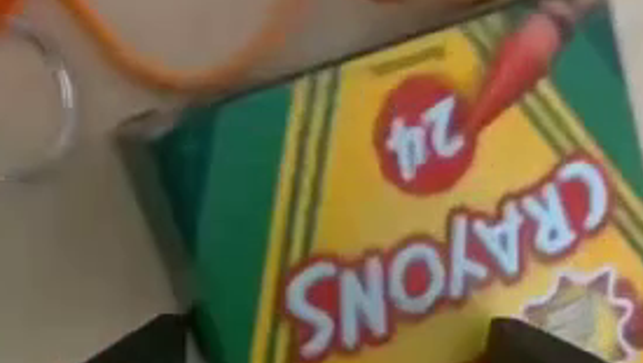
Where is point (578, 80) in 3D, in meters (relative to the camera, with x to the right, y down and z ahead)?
(0.037, -0.014, 0.112)

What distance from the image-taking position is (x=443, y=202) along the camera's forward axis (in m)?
0.104

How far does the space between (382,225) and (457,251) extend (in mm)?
12

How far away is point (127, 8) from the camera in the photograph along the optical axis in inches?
4.46

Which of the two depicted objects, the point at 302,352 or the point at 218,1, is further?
the point at 218,1

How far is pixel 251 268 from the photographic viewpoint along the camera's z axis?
9.5 centimetres

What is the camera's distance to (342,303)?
9.9cm

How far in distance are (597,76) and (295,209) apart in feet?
0.166

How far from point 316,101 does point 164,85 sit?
0.029 meters

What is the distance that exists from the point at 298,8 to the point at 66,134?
42mm

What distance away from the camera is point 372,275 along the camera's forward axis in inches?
3.95

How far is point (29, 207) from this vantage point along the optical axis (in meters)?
0.109

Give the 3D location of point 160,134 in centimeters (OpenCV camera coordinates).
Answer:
(-2.0, -0.6, 9.5)

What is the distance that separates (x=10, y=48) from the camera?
107 millimetres

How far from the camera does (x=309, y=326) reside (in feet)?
0.321

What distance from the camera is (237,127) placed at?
0.095 m

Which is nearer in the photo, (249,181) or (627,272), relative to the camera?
(249,181)

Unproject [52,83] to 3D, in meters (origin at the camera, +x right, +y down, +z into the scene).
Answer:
(-0.039, -0.014, 0.109)

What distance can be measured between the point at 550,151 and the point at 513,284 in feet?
0.065
